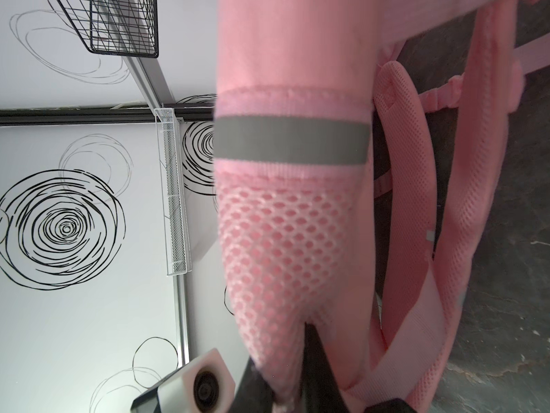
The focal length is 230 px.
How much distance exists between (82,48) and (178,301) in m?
0.626

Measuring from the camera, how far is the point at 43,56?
552 millimetres

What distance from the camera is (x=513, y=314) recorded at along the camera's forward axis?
0.189 m

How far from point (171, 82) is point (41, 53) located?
26.8 centimetres

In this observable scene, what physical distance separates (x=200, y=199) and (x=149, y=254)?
20.9 cm

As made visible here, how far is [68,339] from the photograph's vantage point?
0.634 metres

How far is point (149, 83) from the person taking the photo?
628mm

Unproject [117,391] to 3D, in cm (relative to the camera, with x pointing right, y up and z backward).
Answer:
(-41.3, -45.7, -63.0)

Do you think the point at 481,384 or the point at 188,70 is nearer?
the point at 481,384

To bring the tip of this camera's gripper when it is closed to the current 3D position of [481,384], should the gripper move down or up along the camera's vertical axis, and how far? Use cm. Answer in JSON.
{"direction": "down", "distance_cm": 11.7}

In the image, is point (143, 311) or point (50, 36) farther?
point (143, 311)

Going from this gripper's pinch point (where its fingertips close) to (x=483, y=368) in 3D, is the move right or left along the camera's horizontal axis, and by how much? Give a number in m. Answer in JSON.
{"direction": "right", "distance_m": 0.203}

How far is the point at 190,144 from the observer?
0.783 m

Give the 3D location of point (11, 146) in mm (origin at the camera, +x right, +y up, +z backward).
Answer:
(-751, 161, -694)

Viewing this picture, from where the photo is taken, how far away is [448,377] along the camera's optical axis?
258 mm

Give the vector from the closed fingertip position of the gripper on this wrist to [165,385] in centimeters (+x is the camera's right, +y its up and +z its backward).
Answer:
(-6.5, -4.5, -3.9)

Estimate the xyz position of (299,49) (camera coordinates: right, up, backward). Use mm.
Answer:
(6, 35, -55)

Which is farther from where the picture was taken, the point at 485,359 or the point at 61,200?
the point at 61,200

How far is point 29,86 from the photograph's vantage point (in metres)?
0.625

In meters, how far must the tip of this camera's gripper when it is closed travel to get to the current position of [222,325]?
0.687

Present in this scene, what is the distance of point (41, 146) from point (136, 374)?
0.669 meters

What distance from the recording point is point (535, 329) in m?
0.175

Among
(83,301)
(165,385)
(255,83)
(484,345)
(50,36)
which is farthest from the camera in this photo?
(83,301)

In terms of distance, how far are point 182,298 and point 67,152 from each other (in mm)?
532

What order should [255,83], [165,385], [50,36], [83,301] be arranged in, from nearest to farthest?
[255,83]
[165,385]
[50,36]
[83,301]

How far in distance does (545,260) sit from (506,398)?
131 mm

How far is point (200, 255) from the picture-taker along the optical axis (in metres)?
0.725
